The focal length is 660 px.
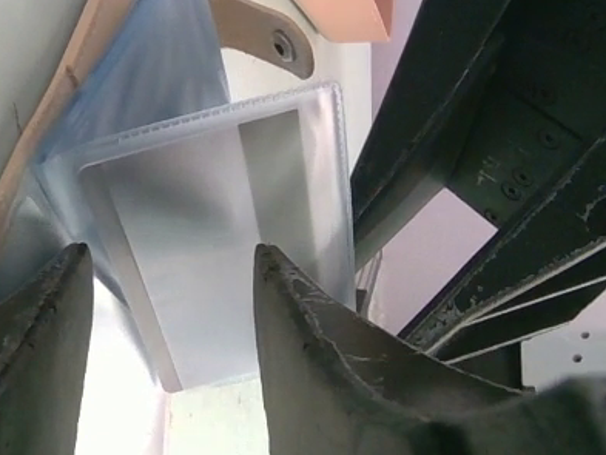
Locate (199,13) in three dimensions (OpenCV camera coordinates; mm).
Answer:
(-29, -59, 178)

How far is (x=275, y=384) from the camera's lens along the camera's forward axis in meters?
0.112

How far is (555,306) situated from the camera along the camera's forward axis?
0.201m

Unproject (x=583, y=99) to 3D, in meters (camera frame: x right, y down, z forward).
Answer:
(0.066, -0.031, 0.171)

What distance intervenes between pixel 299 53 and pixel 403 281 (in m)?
0.718

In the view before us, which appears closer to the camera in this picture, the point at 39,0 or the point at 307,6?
the point at 39,0

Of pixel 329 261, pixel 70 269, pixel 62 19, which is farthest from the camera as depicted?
pixel 329 261

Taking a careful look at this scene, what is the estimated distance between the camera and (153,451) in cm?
18.2

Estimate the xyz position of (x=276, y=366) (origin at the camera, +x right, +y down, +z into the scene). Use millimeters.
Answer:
(-5, 22, 109)

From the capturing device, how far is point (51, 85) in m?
0.133

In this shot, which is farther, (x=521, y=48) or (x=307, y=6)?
(x=307, y=6)

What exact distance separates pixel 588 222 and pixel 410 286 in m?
0.741

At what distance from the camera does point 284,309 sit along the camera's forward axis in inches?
4.23

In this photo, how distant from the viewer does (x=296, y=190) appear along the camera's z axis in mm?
147

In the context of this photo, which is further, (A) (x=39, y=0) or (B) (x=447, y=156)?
(B) (x=447, y=156)

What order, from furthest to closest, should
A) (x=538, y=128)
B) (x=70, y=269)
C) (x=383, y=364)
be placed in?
(x=538, y=128) → (x=70, y=269) → (x=383, y=364)

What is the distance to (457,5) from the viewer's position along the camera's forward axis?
0.529 ft

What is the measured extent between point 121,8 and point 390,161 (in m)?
0.081

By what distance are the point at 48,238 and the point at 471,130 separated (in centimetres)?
12.4

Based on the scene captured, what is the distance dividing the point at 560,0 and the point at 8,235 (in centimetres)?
13.2

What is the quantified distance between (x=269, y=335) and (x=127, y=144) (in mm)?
47

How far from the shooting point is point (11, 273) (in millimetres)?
122

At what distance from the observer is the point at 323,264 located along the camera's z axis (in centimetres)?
16.3
